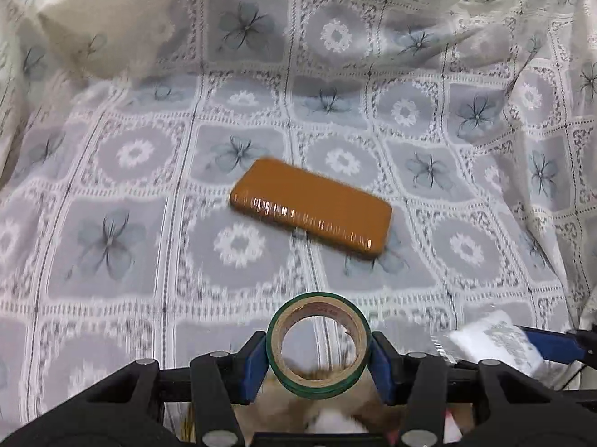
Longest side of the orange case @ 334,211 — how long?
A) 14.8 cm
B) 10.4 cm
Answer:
A)
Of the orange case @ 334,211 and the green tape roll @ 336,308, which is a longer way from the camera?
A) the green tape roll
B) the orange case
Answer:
B)
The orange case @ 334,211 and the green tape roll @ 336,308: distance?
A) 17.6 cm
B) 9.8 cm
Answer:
A)
